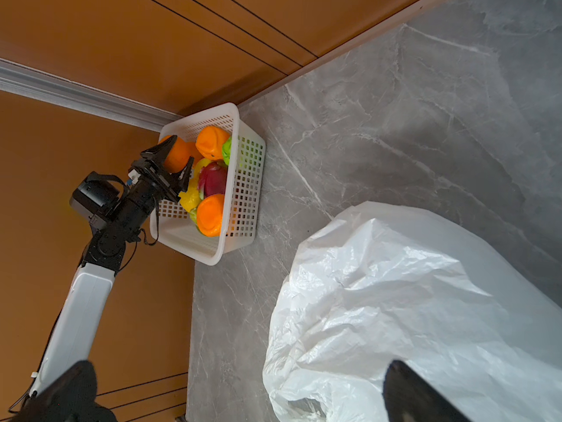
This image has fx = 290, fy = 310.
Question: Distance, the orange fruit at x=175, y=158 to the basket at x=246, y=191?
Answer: approx. 17.7 cm

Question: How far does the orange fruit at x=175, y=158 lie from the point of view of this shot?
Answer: approx. 57.6 cm

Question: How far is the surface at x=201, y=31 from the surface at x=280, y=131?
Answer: approx. 20.5 cm

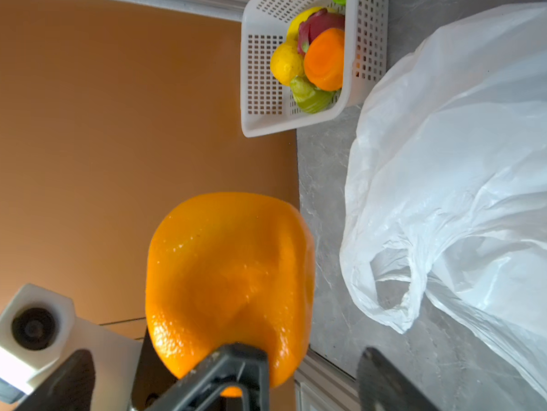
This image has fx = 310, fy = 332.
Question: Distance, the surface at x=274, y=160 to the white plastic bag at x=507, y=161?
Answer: approx. 53.0 cm

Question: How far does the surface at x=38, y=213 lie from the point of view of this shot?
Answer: approx. 48.9 cm

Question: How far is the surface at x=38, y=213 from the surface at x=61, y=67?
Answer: approx. 25.9 cm

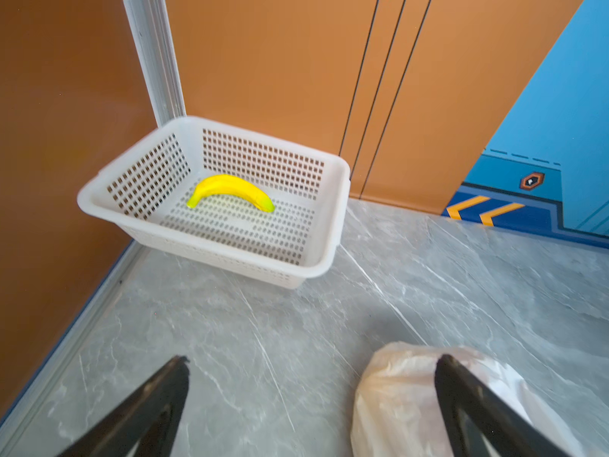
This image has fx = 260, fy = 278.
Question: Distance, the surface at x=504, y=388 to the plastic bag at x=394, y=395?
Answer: approx. 9.4 cm

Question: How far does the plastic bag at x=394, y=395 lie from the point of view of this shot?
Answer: approx. 25.5 cm

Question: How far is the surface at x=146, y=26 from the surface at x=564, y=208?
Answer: approx. 88.6 cm

